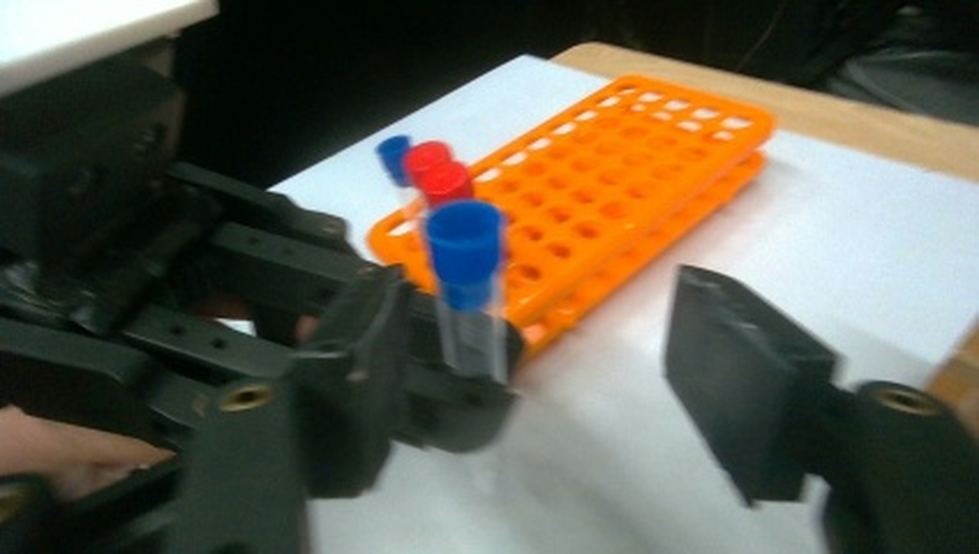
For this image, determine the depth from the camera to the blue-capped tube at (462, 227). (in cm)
9.9 centimeters
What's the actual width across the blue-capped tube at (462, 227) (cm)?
1.3 centimeters
